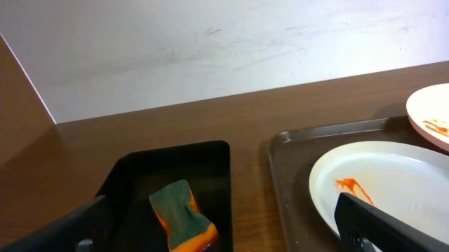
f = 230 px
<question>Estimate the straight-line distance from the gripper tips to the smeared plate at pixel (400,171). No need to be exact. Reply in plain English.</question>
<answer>I'd put it at 0.31 meters.</answer>
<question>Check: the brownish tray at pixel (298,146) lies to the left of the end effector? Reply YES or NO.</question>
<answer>NO</answer>
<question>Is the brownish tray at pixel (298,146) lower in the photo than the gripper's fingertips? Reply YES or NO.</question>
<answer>NO.</answer>
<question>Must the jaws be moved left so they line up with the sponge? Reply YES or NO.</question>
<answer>YES</answer>
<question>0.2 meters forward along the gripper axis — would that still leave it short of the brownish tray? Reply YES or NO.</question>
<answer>YES</answer>
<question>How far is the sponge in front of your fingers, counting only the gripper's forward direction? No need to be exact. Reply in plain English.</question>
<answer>Approximately 0.10 meters.</answer>
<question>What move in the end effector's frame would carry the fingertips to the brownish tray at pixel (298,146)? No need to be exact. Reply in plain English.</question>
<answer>It's 0.12 meters to the right, 0.13 meters down and 0.26 meters forward in the gripper's frame.</answer>
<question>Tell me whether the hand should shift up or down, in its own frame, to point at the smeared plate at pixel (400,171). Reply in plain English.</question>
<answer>In the gripper frame, pointing straight at the smeared plate at pixel (400,171) requires the gripper to move down.</answer>
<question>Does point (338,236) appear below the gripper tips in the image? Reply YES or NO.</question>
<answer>YES.</answer>
